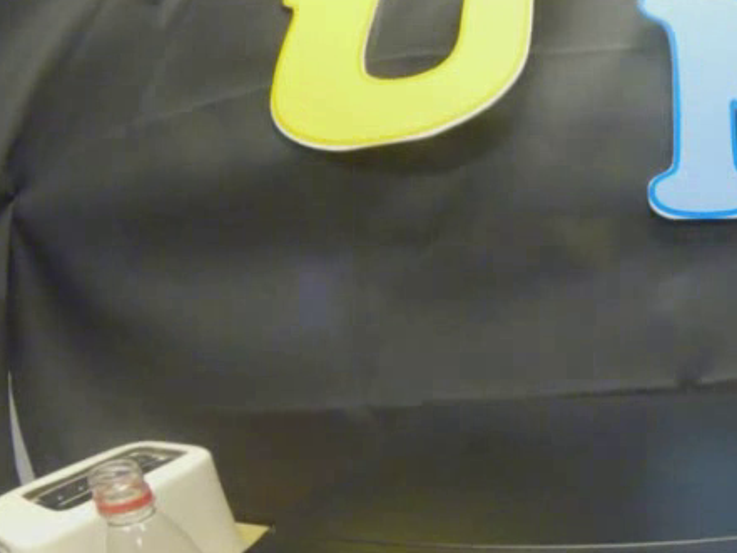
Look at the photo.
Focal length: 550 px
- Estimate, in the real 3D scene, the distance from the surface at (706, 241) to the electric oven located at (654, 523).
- 39.2 cm.
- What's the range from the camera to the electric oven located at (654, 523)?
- 14.9 cm.
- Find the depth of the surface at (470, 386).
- 52.3 cm.
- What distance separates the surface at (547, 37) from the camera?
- 52.5 cm.
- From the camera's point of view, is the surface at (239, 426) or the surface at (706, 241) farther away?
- The surface at (239, 426).
